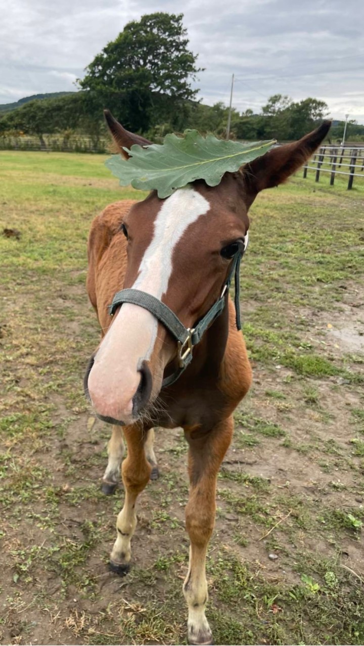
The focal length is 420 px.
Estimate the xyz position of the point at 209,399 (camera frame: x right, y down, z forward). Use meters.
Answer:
(0.15, 0.41, 2.23)

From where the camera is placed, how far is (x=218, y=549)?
2701mm

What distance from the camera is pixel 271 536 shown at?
280cm

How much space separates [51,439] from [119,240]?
1.79 metres

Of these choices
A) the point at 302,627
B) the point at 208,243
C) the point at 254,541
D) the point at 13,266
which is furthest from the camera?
the point at 13,266

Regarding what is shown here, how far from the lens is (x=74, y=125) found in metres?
55.8

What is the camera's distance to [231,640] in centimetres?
224

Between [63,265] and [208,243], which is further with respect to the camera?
[63,265]

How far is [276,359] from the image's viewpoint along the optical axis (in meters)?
4.86

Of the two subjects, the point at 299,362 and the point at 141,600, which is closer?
the point at 141,600

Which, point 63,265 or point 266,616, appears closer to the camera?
point 266,616

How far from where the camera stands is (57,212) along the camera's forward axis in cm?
1180

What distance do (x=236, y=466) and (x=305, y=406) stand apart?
1.11 m

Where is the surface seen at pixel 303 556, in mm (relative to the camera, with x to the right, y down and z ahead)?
(775, 1500, 2660)

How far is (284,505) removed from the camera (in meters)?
3.02

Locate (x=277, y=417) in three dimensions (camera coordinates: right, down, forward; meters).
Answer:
(0.91, 0.90, 3.95)

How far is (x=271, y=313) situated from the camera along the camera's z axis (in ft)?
19.5

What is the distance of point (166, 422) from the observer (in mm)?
2273

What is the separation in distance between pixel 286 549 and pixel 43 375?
9.51 feet

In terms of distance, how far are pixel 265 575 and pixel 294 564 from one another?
0.22 m

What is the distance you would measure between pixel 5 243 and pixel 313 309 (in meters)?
6.29

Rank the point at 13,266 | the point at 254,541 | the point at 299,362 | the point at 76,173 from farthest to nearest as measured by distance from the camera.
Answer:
the point at 76,173, the point at 13,266, the point at 299,362, the point at 254,541

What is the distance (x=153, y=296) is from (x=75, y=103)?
6446 centimetres
